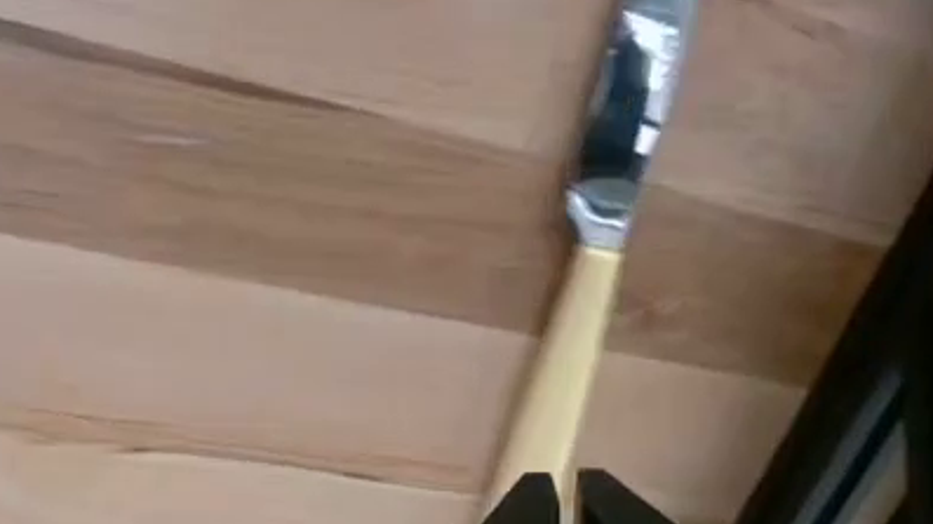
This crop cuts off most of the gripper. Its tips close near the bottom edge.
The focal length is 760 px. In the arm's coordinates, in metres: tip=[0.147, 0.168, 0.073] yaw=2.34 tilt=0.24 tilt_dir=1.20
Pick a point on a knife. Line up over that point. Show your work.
Knife: at (560, 393)
Spot straight below the gripper: (493, 254)
Offset right in the image ≈ 0.018 m
Offset up in the image ≈ -0.038 m
Image right, in the arm's axes = (cos(yaw), sin(yaw)) = (cos(2.34), sin(2.34)) = (-0.696, 0.718)
Image up, in the arm's axes = (-sin(yaw), cos(yaw)) = (-0.718, -0.696)
Move = offset right × image right + offset up × image up = 0.018 × (-0.696, 0.718) + (-0.038) × (-0.718, -0.696) = (0.015, 0.039) m
Goal = tip + move = (0.147, 0.168) + (0.015, 0.039) = (0.162, 0.207) m
Length of the move = √(0.015² + 0.039²) = 0.042 m
Lined up before the move (within 0.02 m)? 0.042 ≥ 0.02, so no
